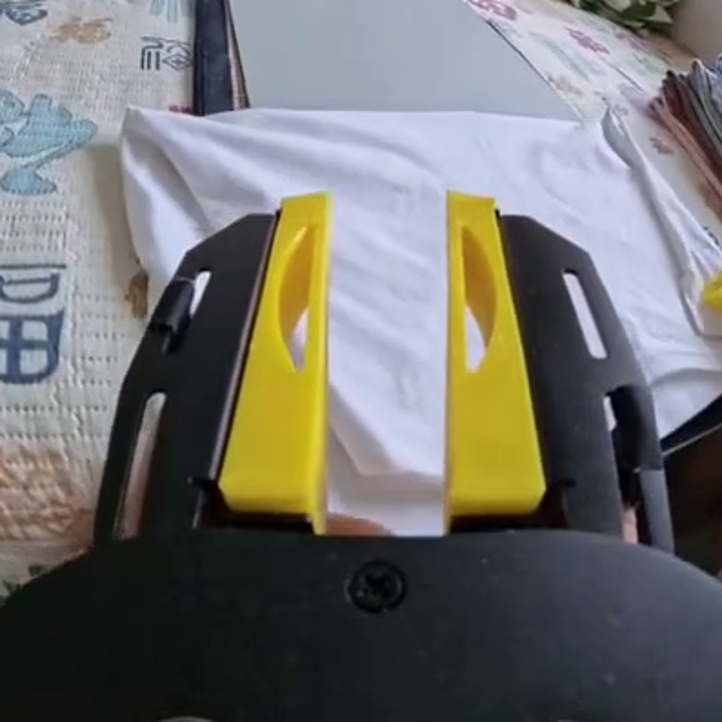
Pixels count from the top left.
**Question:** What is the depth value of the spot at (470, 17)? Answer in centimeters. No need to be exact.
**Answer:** 112 cm or so.

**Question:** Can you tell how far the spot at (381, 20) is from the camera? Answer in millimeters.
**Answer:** It's about 949 mm away.

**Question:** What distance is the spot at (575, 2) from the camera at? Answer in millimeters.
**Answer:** The spot at (575, 2) sits about 1844 mm away.

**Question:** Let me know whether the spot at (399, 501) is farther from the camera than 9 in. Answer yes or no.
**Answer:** Yes.

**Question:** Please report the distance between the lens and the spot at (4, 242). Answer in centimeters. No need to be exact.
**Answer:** Approximately 46 cm.

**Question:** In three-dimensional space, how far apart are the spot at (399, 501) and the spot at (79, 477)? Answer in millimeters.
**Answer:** approx 272 mm

